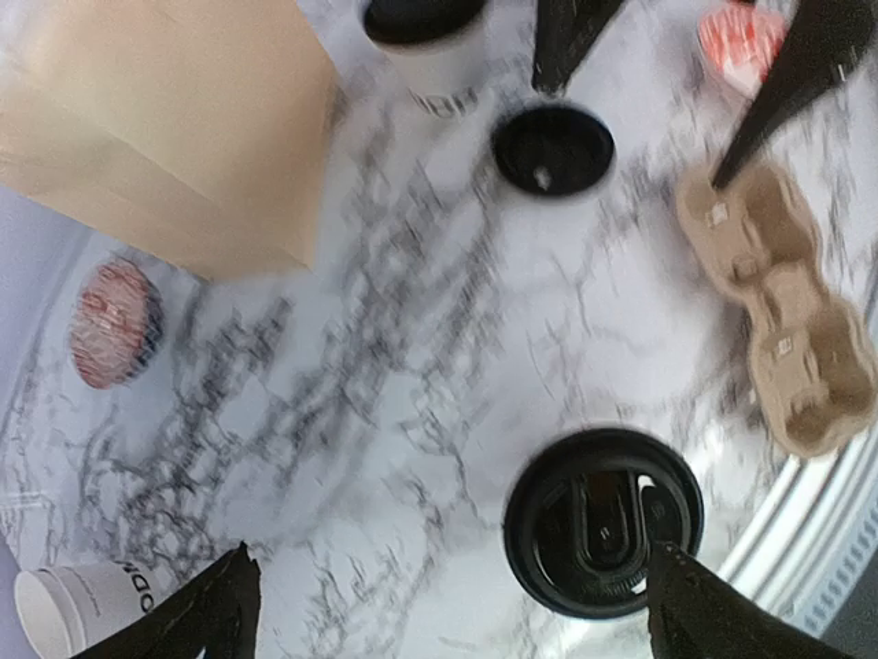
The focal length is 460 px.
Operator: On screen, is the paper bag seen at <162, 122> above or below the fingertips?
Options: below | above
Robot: above
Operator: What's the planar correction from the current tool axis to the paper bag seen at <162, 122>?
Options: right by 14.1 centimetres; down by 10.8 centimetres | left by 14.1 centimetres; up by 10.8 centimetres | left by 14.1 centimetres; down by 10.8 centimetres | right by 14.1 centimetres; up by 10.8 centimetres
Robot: left by 14.1 centimetres; up by 10.8 centimetres
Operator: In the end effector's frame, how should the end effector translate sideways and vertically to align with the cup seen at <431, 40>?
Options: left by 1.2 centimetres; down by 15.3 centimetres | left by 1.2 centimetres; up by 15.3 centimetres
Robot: left by 1.2 centimetres; up by 15.3 centimetres
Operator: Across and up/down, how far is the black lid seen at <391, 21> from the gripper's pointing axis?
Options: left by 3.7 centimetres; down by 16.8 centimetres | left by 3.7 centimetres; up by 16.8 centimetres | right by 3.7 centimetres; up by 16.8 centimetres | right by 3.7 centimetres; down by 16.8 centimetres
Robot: left by 3.7 centimetres; up by 16.8 centimetres
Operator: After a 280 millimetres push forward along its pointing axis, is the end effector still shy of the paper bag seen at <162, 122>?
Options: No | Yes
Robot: No
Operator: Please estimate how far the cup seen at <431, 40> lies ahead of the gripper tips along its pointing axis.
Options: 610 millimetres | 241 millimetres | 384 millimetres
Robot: 241 millimetres
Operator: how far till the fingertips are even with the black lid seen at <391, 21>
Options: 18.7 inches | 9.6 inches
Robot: 9.6 inches
